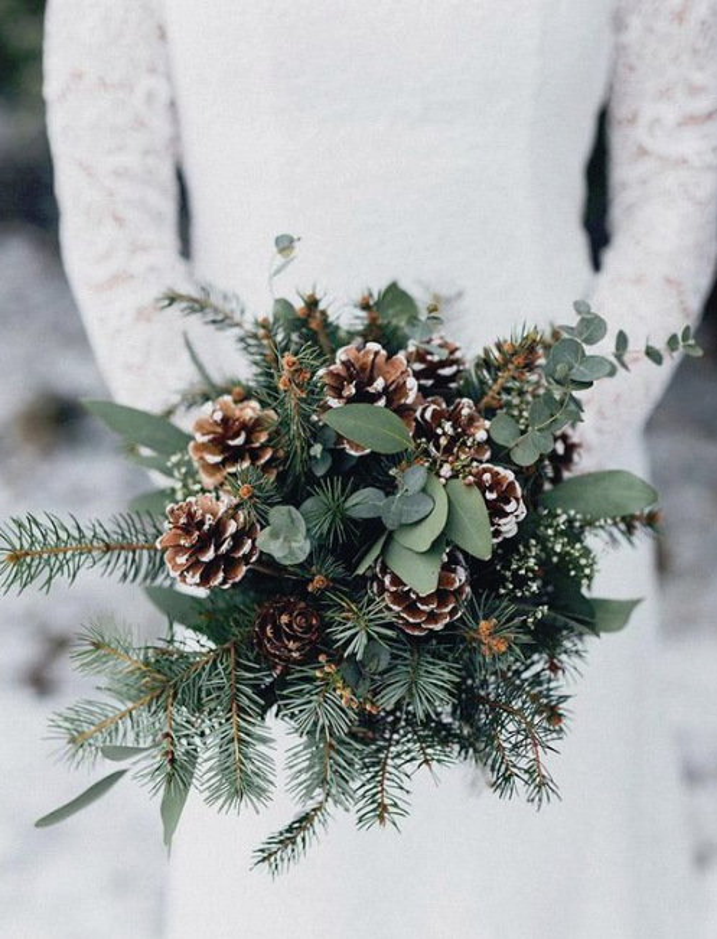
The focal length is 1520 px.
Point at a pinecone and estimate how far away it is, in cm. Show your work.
Position in the image: (371, 384)
Edge pixels: (325, 368), (419, 400)
Span in the image = √((419 - 325)² + (400 - 368)²) = 99 px
Actual span ≈ 5.3 cm
Depth = focal length · actual span / span in the image = 1520 · 5.3 / 99 = 81.4 cm
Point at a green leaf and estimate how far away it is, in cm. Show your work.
Position in the image: (602, 495)
Edge pixels: (541, 496), (657, 494)
Span in the image = √((657 - 541)² + (496 - 494)²) = 116 px
Actual span ≈ 6.7 cm
Depth = focal length · actual span / span in the image = 1520 · 6.7 / 116 = 87.8 cm
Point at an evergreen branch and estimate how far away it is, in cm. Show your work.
Position in the image: (208, 306)
Edge pixels: (162, 294), (243, 315)
Span in the image = √((243 - 162)² + (315 - 294)²) = 84 px
Actual span ≈ 5.1 cm
Depth = focal length · actual span / span in the image = 1520 · 5.1 / 84 = 92.3 cm
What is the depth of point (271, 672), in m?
0.826
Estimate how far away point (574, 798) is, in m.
1.122
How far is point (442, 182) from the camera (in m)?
1.073
